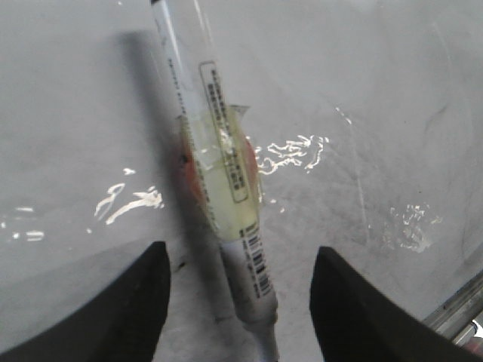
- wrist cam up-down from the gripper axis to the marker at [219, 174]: Up: 31 mm.
